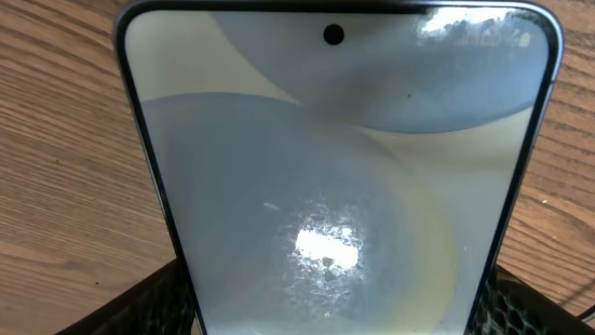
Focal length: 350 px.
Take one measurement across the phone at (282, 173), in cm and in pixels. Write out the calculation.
Real size ≈ 7.5 cm
Endpoints: (151, 172), (521, 176)
Size in the image = √((521 - 151)² + (176 - 172)²) = 370 px
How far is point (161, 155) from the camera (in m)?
0.070
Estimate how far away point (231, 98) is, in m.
0.064
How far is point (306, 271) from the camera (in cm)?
8.3
